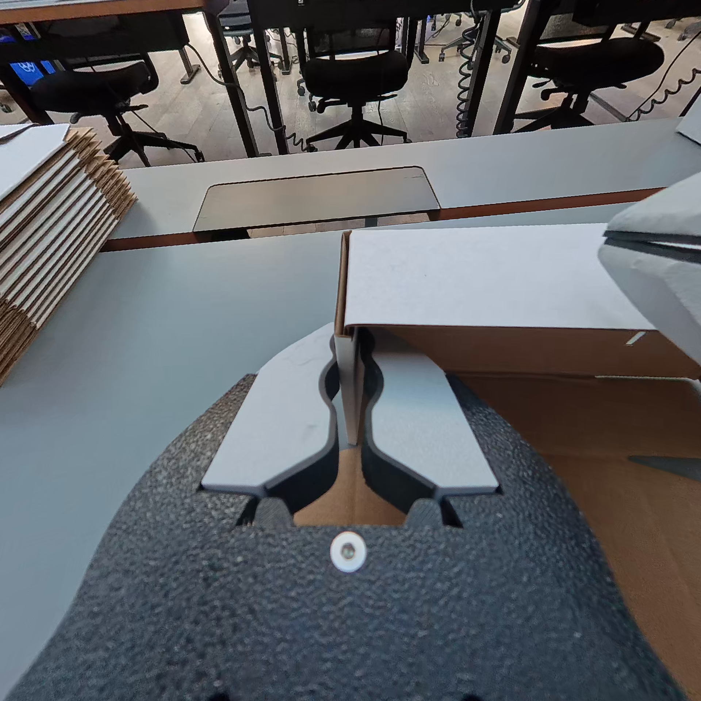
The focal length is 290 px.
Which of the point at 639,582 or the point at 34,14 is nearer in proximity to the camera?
the point at 639,582

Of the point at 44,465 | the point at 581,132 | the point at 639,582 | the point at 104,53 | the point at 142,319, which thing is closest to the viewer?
the point at 639,582

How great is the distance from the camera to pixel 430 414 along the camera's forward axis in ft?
0.261

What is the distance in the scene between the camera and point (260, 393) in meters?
0.086

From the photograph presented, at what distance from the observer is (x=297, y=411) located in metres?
0.081

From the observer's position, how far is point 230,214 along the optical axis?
0.313 metres

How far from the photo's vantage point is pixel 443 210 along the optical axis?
30.1 centimetres

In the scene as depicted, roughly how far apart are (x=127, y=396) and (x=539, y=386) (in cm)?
26.7

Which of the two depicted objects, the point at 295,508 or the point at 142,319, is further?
the point at 142,319

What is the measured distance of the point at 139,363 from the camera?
21.0cm

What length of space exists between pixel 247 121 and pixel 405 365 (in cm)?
196.4

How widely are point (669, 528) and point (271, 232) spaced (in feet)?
1.140

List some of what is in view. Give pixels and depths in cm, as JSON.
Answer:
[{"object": "grey table", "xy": [170, 341], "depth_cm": 22.0}, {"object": "dark inset panel", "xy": [314, 197], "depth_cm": 32.5}]

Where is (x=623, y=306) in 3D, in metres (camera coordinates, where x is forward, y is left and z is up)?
(0.090, -0.084, 0.014)

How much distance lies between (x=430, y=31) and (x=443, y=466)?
5.278 meters

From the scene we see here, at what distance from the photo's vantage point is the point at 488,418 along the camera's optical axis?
0.258 feet

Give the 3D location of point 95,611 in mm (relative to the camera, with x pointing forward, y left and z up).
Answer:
(45, 39, -40)

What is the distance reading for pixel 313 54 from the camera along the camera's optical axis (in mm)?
1629
